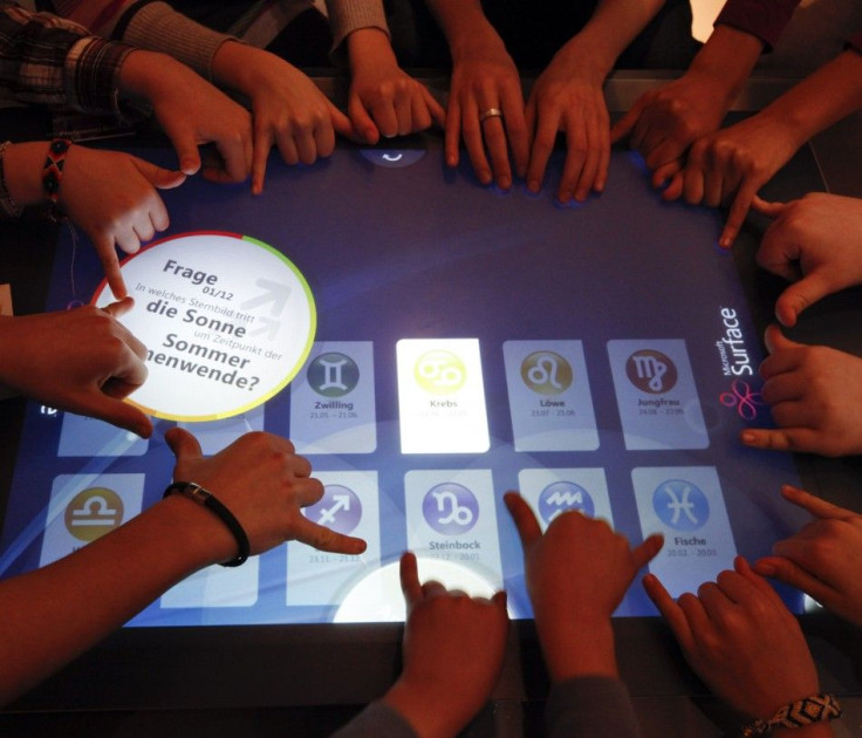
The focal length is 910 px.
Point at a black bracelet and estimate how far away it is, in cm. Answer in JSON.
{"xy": [219, 513], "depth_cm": 62.2}
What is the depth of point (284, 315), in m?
0.749
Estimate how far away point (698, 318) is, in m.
0.779
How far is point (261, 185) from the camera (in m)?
0.809
